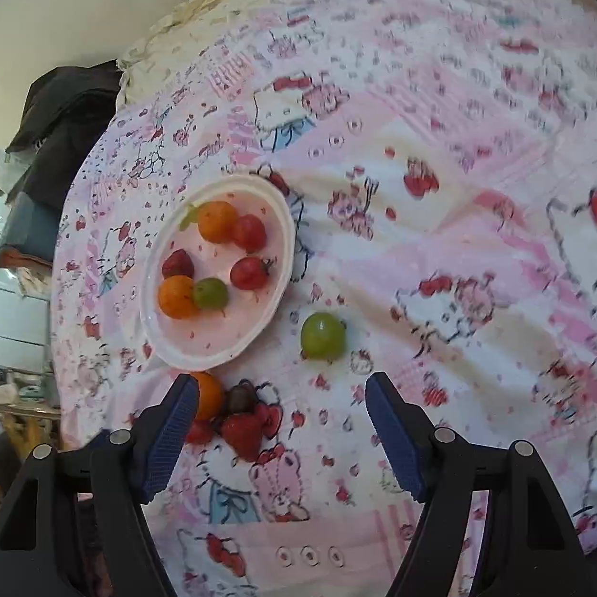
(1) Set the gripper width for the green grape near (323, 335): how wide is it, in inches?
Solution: 1.2 inches
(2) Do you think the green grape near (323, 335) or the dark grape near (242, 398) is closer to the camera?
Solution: the green grape
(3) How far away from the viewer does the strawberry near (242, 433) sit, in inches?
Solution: 8.0 inches
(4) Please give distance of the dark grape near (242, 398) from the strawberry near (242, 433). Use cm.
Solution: 3.1 centimetres
